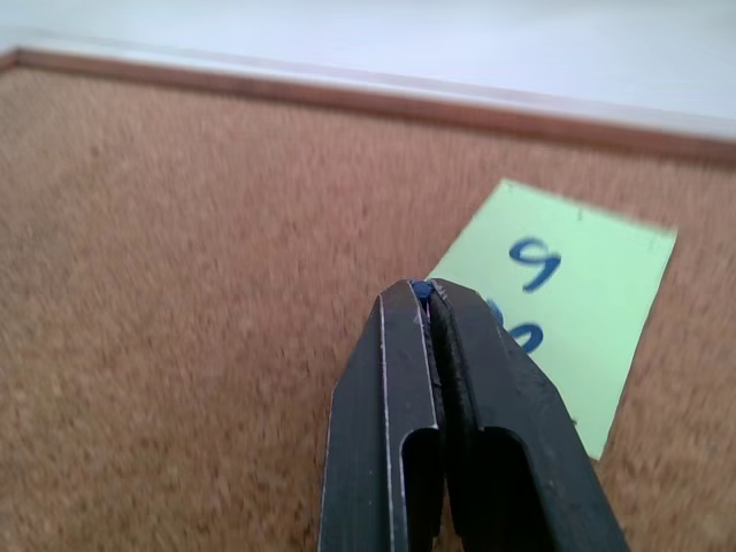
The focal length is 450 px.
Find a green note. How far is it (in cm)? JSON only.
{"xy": [570, 270], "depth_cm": 12.5}
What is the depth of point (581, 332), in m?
0.11
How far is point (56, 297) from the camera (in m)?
0.13
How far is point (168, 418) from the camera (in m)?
0.10
